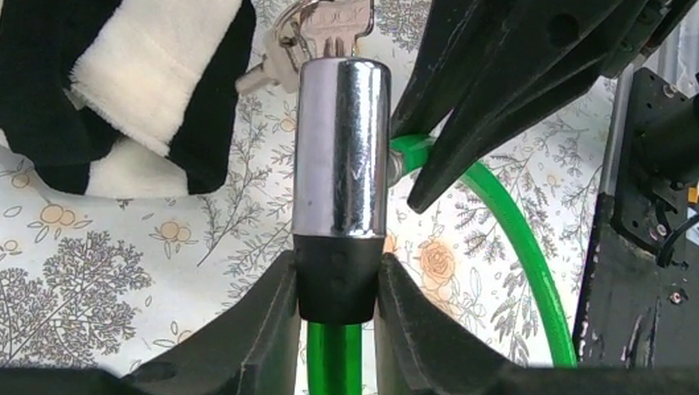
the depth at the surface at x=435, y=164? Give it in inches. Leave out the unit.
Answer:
7.1
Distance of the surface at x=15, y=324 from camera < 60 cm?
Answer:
Yes
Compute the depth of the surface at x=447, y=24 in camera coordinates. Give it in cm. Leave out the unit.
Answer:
16.1
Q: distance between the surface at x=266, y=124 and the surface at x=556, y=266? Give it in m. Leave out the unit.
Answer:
0.235
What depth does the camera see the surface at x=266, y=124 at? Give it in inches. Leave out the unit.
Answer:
14.4
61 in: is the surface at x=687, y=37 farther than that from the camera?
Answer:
No
